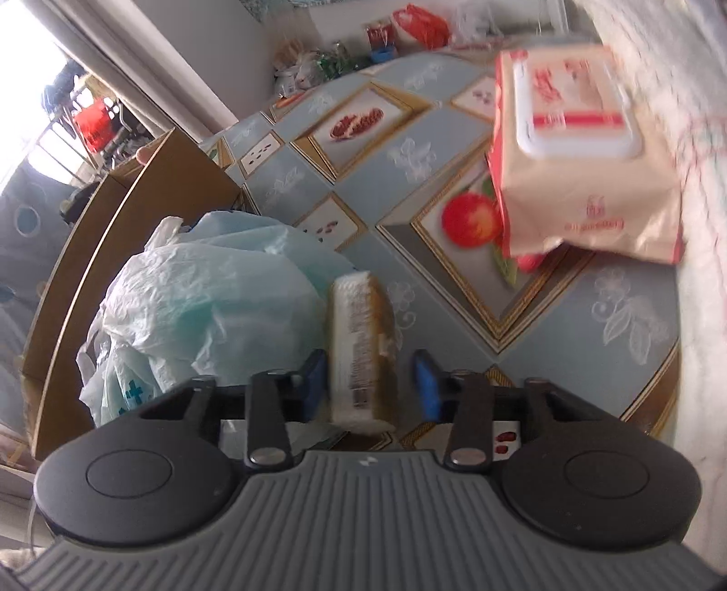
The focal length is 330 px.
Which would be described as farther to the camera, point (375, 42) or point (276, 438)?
point (375, 42)

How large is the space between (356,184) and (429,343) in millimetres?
163

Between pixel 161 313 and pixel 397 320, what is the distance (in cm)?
13.9

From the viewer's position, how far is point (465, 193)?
0.773ft

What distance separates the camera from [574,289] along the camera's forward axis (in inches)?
6.59

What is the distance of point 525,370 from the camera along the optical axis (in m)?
0.162

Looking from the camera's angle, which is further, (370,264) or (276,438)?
(370,264)

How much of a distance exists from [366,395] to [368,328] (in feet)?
0.090

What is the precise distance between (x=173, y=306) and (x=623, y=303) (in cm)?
24.0

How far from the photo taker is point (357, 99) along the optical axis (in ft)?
1.224

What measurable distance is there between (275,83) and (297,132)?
157.5 centimetres

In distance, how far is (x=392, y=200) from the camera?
0.869 ft

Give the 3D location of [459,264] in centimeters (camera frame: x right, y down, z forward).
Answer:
(5.8, -1.2, 21.1)

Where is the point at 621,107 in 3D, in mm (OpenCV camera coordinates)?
(157, -109, 143)

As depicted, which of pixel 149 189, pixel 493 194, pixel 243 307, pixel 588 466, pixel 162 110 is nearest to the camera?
pixel 588 466

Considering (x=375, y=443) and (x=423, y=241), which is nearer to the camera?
(x=375, y=443)

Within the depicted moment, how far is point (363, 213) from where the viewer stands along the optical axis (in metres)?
0.272

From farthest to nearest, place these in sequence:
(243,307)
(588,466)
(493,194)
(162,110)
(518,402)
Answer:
1. (162,110)
2. (493,194)
3. (243,307)
4. (518,402)
5. (588,466)

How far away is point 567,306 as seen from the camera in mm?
166

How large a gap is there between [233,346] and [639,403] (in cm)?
20.4

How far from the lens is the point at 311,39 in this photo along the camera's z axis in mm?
1542

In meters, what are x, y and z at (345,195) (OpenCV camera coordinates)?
(-0.019, -0.078, 0.293)

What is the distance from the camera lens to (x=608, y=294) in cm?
15.6
